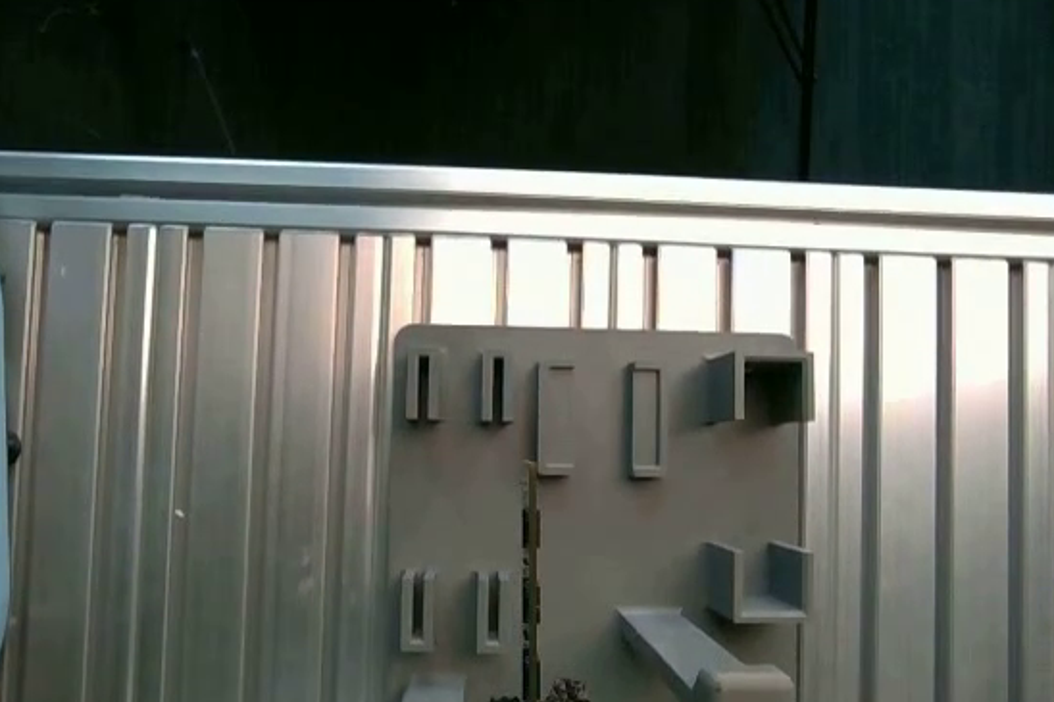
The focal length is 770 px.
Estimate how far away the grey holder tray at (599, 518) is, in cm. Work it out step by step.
Real span: about 19.9 cm
Edge pixels: (387, 547), (806, 552)
Span in the image = sqrt((806 - 387)^2 + (552 - 547)^2) = 419 px
Depth = focal length * real span / span in the image = 770 * 19.9 / 419 = 36.6 cm
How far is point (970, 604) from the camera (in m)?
0.392
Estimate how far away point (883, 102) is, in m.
1.210
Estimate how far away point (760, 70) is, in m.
1.201
